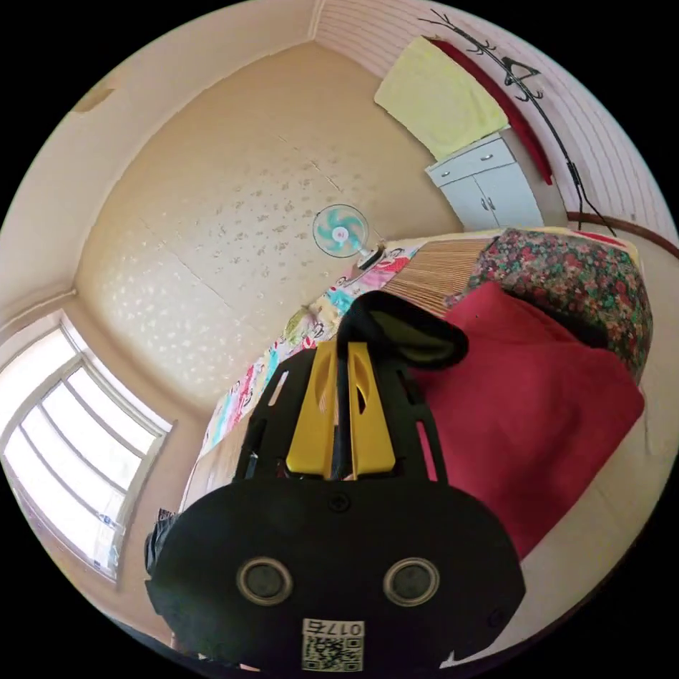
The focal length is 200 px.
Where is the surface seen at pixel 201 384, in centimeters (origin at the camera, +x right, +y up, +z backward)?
(-160.6, -51.2, -198.0)

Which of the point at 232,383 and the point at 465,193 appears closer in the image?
the point at 465,193

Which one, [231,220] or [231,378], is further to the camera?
[231,378]

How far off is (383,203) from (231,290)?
166.0cm

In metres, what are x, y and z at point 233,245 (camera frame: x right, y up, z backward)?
(-0.965, 0.873, -1.587)

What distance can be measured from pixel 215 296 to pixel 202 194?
101.7cm

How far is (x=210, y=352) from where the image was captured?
6.187ft

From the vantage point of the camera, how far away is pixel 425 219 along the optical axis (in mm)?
1734

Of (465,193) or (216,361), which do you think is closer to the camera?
(465,193)

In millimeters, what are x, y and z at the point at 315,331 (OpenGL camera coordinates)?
(-157, 53, -1338)

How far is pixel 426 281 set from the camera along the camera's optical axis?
0.73 metres

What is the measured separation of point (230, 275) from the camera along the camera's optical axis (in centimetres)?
168.1

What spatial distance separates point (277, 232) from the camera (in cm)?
162.6

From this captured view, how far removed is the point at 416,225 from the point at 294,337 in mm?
1592

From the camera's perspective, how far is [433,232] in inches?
69.94

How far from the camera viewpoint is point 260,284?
1765 mm

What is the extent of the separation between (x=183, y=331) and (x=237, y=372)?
0.75 meters

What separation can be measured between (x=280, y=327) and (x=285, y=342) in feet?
0.95

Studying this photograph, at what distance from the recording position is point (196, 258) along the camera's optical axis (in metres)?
1.55

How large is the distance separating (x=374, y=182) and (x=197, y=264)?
1840 mm

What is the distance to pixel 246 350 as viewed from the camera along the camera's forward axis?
194.9cm
